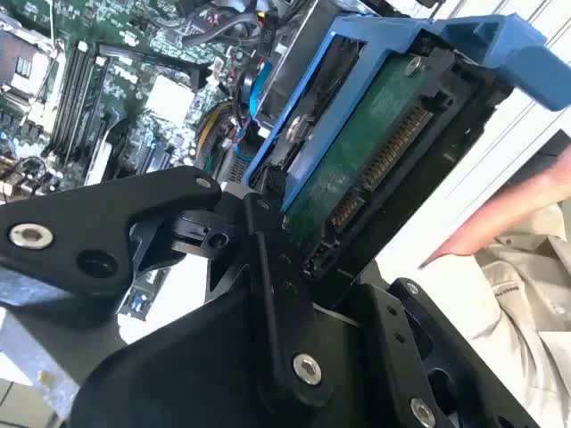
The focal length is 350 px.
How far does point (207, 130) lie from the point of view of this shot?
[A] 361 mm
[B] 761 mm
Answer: [A]
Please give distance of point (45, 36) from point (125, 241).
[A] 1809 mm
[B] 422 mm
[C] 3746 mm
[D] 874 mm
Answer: [B]
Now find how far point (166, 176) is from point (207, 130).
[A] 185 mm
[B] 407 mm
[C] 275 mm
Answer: [C]
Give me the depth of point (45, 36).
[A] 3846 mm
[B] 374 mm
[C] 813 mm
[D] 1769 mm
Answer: [B]
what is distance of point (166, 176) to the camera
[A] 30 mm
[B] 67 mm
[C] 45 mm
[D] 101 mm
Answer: [D]
